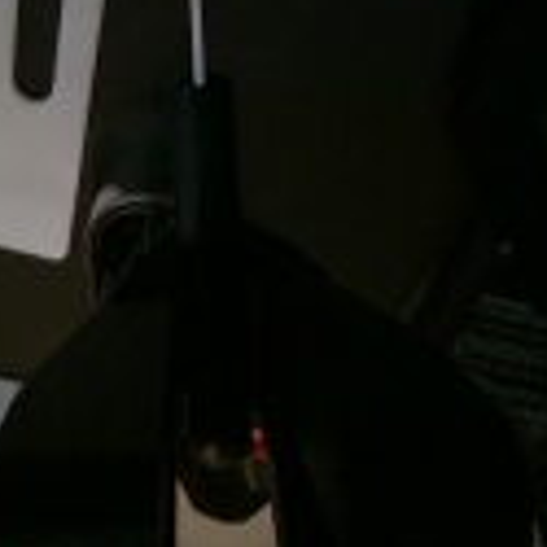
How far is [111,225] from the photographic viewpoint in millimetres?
377

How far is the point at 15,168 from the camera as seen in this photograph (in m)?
0.387

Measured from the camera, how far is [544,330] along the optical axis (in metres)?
0.493

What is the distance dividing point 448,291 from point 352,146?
0.354ft

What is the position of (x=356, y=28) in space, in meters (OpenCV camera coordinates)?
(0.041, -0.093, 0.349)

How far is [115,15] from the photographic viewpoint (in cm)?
33.5

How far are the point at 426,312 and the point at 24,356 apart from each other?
0.941ft

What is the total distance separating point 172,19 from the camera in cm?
33.9

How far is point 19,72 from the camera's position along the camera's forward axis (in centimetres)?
34.8

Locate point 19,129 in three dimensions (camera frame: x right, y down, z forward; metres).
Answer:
(-0.143, -0.061, 0.370)

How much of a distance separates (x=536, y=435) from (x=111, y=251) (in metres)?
0.357

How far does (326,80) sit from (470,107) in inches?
3.16

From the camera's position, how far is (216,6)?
13.20 inches

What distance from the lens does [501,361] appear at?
512 mm

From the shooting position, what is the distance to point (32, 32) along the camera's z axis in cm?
33.4

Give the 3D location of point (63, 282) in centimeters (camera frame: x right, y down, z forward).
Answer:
(-14.1, 0.5, 45.1)

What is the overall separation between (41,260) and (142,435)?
0.383 metres

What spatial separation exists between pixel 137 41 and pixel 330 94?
10.5 centimetres
